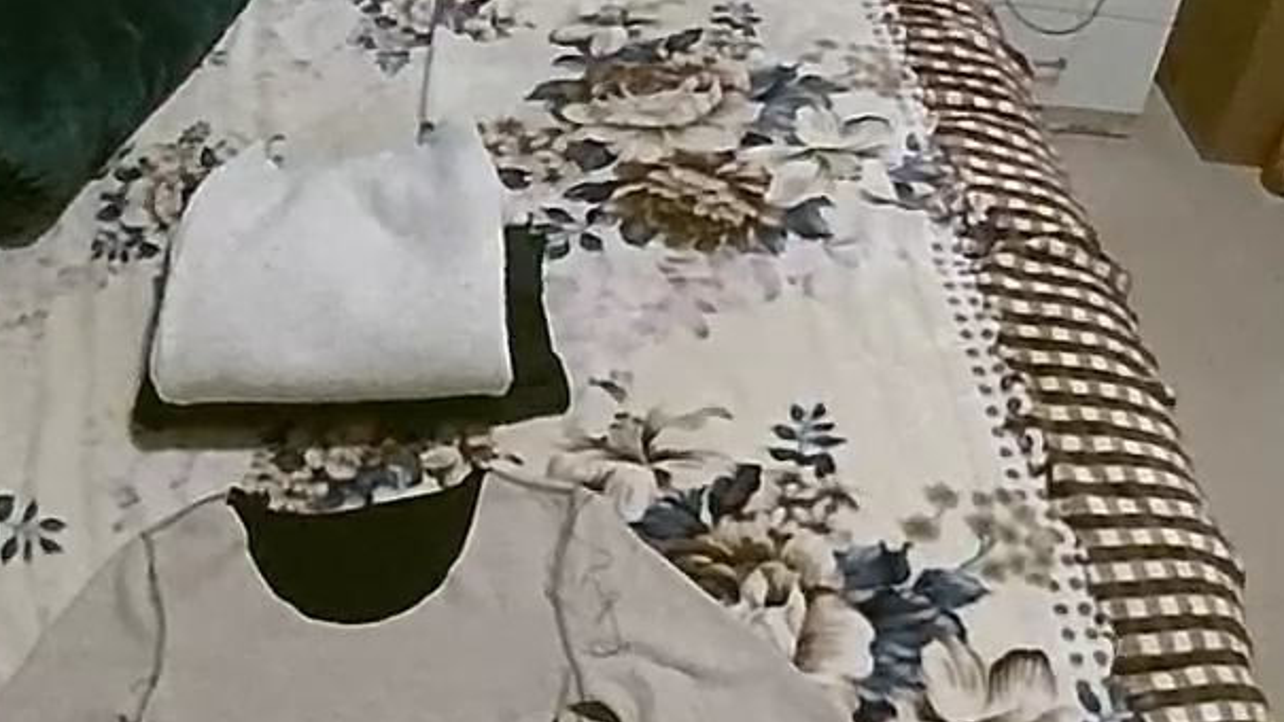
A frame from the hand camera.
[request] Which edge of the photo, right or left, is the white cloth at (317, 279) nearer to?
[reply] left
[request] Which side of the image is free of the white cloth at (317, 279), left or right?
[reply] right
